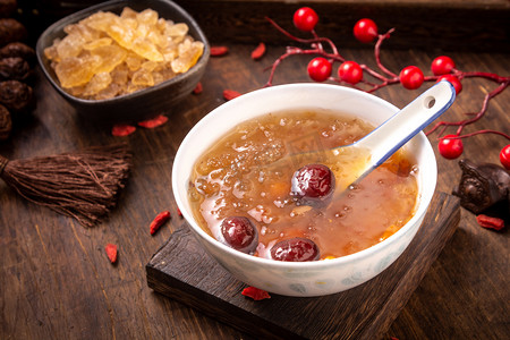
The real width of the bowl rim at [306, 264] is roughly 0.107 m.
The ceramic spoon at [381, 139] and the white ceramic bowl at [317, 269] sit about 0.080 m from each other.
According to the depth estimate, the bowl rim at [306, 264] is 0.359 m from the camera.
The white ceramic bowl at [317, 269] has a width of 0.104 m.
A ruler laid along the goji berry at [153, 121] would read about 0.017 m.
